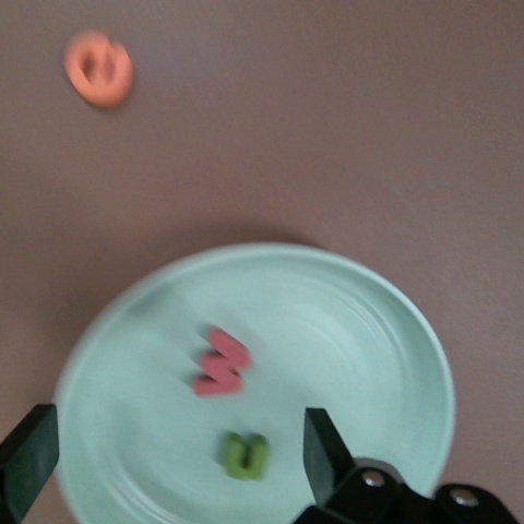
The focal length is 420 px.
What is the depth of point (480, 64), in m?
0.199
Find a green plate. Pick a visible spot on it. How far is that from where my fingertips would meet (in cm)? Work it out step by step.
Where the fingertips would meet: pixel (184, 417), depth ≈ 16.4 cm
Green plate: pixel (336, 341), depth ≈ 22.0 cm
Forward = object depth - fingertip depth = 22.0 - 16.4 = 5.6 cm
Right of the fingertips ≈ 7.6 cm
Down from the fingertips ≈ -1.9 cm
Distance = √(forward² + right² + down²) = √(5.6² + 7.6² + (-1.9)²) = 9.6 cm
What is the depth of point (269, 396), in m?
0.226
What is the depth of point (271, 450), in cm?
23.4
